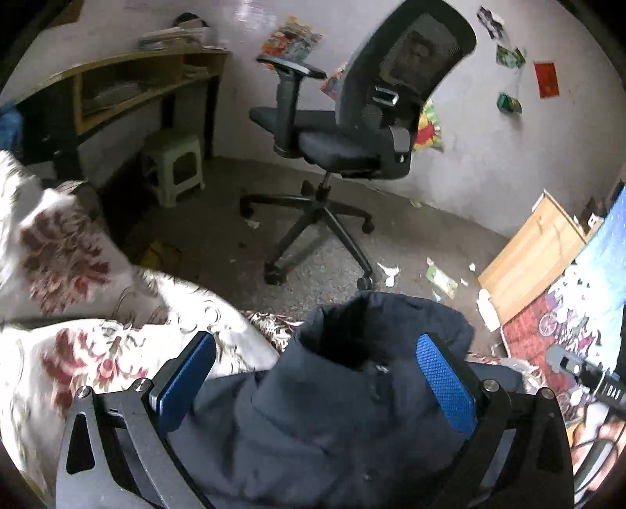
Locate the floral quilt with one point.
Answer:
[78, 352]

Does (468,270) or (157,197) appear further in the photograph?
(468,270)

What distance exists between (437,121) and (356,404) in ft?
5.50

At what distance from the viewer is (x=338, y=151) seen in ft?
1.91

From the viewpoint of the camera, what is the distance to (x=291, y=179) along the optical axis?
1.40 m

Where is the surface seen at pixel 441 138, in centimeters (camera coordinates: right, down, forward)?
(86.8, -85.5, 130.5)

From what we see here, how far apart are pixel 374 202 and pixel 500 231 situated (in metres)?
1.56

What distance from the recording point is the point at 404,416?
16.2 cm

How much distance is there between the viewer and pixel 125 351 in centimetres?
17.8

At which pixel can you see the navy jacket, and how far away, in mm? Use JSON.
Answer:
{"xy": [333, 427], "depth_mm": 147}

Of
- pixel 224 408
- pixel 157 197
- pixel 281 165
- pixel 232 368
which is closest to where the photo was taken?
pixel 224 408

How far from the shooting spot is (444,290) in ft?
3.67

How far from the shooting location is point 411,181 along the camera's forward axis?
5.161ft

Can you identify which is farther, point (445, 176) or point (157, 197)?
point (445, 176)

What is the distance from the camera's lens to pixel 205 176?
1.21m

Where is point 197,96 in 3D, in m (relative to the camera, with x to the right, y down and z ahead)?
(-0.686, -0.984, 1.037)

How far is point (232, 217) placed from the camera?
1.04 metres

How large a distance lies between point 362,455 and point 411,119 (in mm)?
801

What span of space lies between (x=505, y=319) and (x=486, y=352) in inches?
9.99
